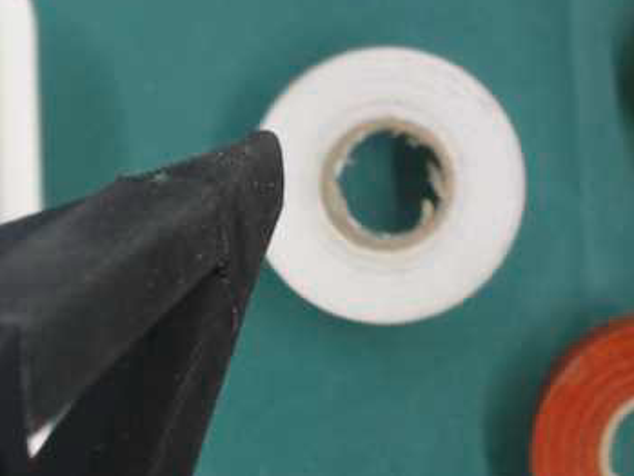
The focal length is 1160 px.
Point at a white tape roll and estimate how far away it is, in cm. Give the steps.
Pixel: (366, 277)
Opposite edges: (389, 47), (400, 323)
Size in pixels = √((400 − 389)² + (323 − 47)²) = 276 px
Real size ≈ 7.7 cm
Depth = focal length × real size ÷ size in pixels = 1160 × 7.7 ÷ 276 = 32.4 cm
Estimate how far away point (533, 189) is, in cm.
34.2
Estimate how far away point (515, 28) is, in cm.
34.3
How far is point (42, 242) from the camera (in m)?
0.112
